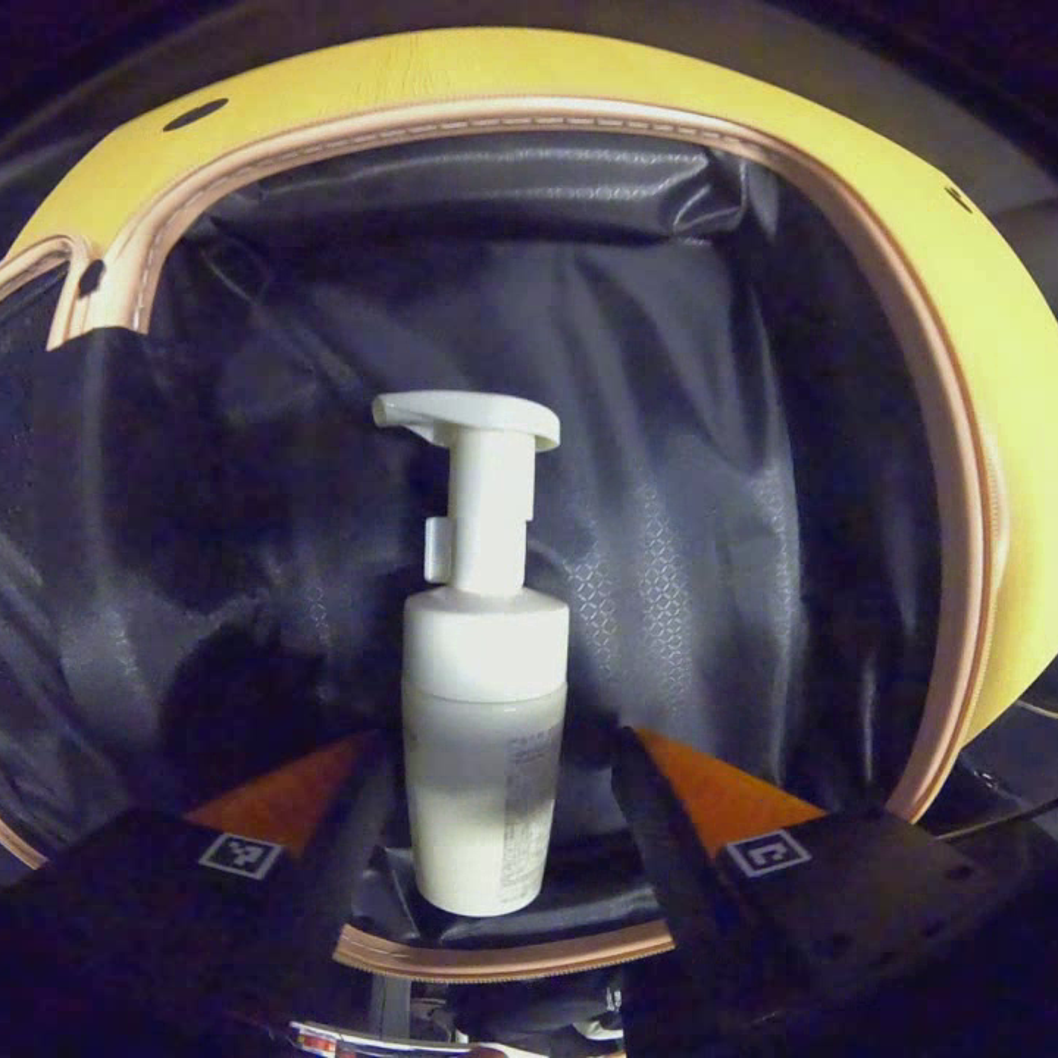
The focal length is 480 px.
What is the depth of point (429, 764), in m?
0.104
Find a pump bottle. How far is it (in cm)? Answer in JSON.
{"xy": [484, 692], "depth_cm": 10.1}
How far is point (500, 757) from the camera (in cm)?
10.1
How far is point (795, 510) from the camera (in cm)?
14.7
